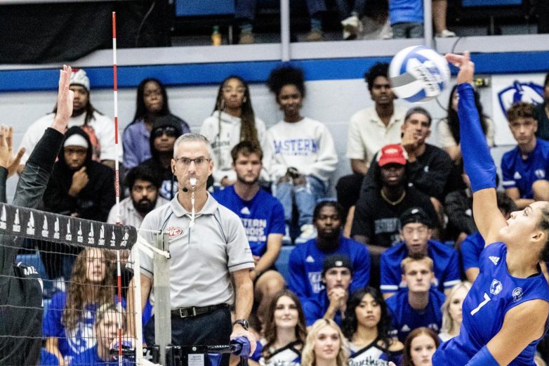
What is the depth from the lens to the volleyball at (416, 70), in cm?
1089.1
